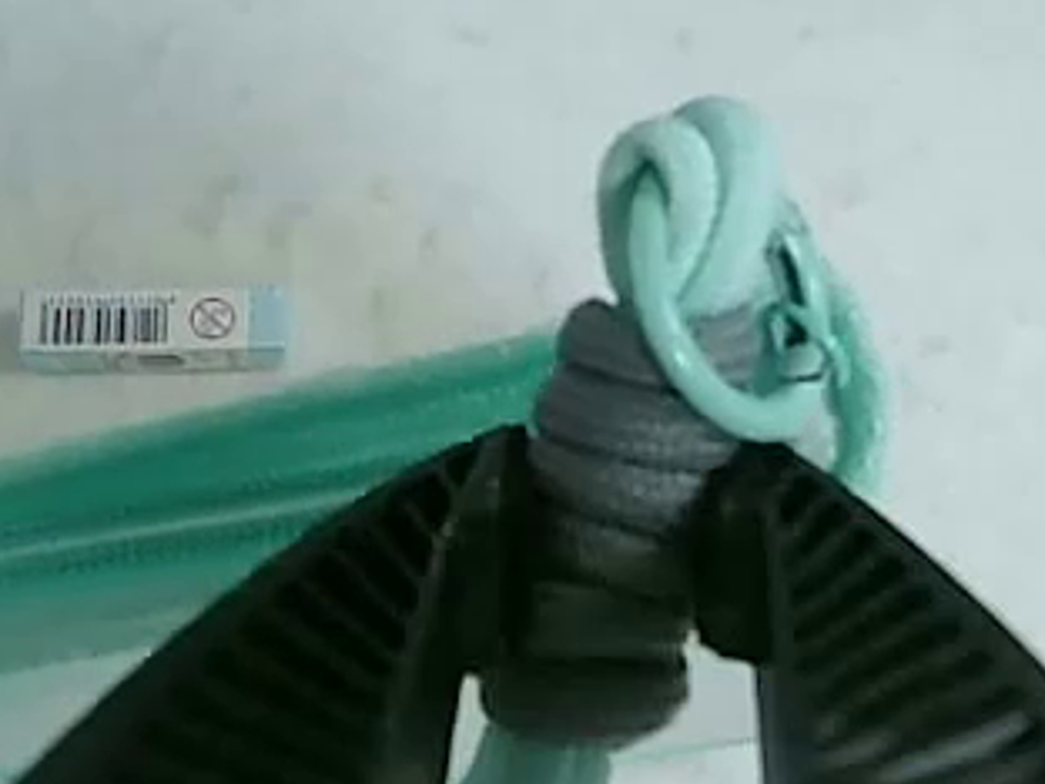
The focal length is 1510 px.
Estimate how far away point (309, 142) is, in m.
0.391
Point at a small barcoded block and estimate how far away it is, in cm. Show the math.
Location: (159, 326)
Endpoints: (15, 328), (286, 328)
Size in pixels = 286 - 15 = 271 px
Actual size: about 6.0 cm
Depth = focal length * actual size / size in pixels = 1510 * 6.0 / 271 = 33.4 cm
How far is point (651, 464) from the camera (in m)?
0.133
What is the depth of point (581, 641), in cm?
13.3
